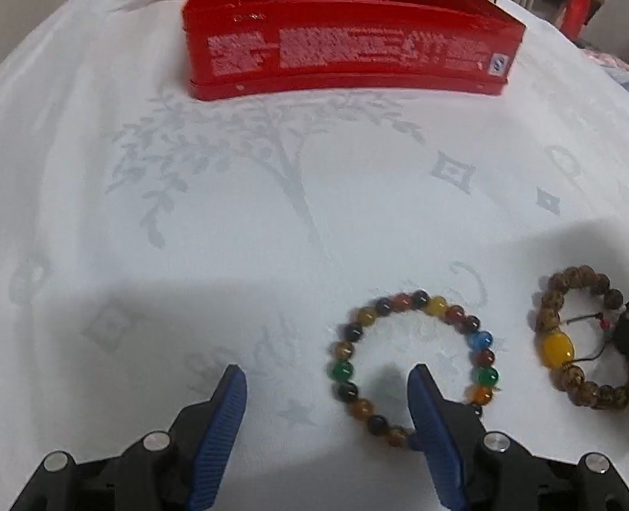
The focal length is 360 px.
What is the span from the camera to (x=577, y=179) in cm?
19.9

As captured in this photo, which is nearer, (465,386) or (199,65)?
(465,386)

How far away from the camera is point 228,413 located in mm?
97

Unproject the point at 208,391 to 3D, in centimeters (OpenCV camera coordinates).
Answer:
(-3.9, 4.9, 12.1)

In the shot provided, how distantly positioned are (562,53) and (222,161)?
516 mm

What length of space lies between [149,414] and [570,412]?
172mm

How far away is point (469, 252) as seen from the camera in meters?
0.16

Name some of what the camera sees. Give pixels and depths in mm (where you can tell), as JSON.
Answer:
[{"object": "red tray", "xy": [349, 47], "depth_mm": 208}, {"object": "multicoloured bead bracelet", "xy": [414, 358]}, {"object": "brown wooden bead bracelet", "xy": [588, 338]}]

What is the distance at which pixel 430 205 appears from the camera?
174 millimetres

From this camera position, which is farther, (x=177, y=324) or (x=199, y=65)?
(x=199, y=65)

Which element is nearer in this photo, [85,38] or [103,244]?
[103,244]

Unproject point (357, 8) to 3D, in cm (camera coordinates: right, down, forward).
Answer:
(2.5, -15.4, 18.4)

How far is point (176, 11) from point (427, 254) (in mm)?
428

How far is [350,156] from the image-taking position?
192mm

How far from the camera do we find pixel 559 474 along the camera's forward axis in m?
0.06

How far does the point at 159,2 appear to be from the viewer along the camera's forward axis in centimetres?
38.7

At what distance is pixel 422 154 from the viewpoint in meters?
0.20

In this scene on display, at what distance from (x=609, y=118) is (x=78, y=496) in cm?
47.5
